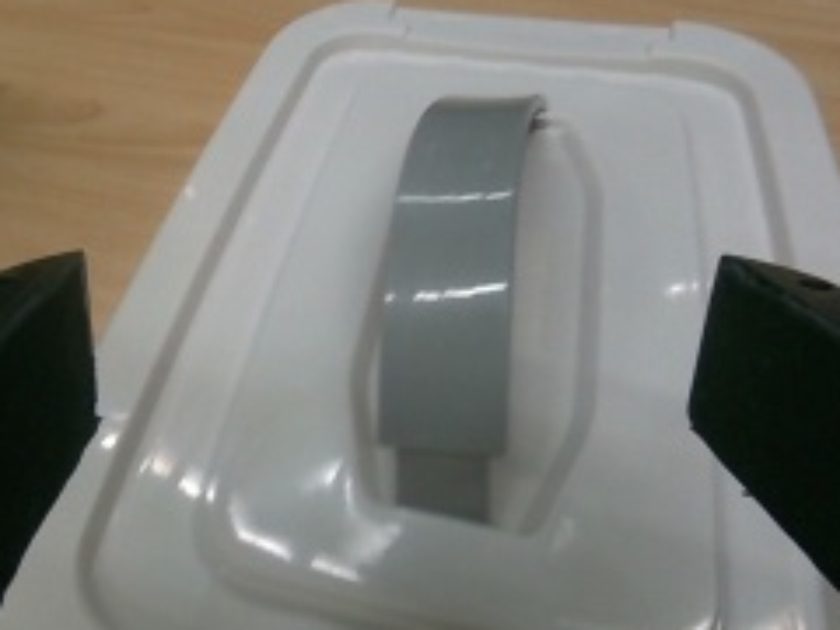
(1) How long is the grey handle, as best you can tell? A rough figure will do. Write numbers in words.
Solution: nine centimetres
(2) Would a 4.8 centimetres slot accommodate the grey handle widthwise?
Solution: yes
